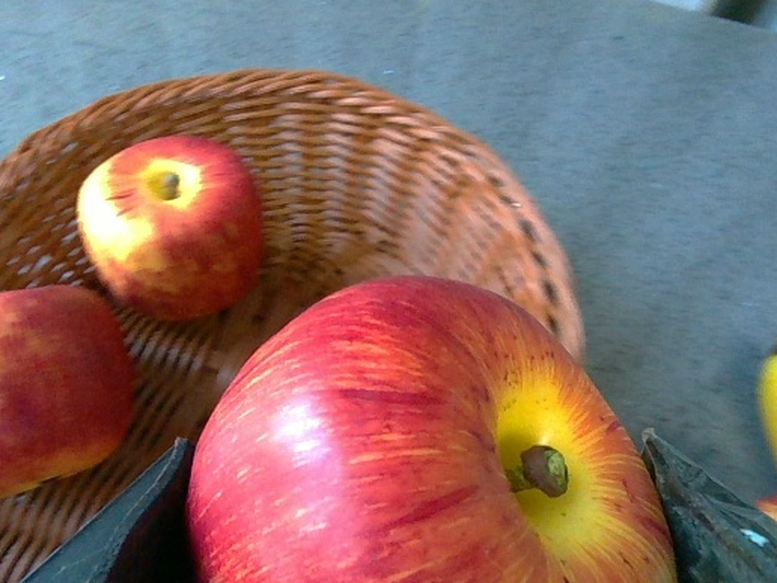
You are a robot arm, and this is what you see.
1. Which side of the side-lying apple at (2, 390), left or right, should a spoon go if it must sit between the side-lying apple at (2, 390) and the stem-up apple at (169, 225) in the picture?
right
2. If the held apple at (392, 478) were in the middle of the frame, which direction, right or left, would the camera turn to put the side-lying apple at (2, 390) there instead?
left
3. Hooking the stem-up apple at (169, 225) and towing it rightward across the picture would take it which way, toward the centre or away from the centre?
toward the centre
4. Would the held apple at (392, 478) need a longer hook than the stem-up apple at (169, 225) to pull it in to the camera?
no
